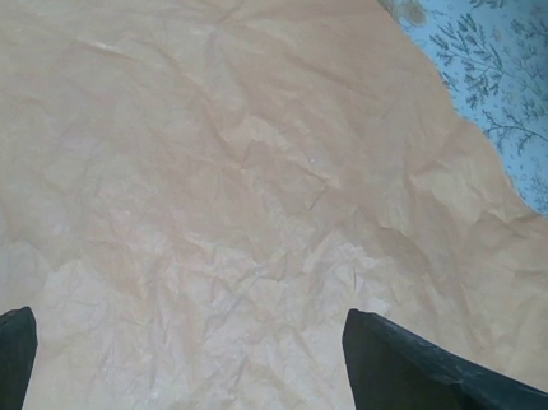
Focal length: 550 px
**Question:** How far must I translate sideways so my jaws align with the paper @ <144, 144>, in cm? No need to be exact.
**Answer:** Left 3 centimetres.

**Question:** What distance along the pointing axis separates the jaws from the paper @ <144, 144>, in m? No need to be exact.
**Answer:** 0.21 metres.

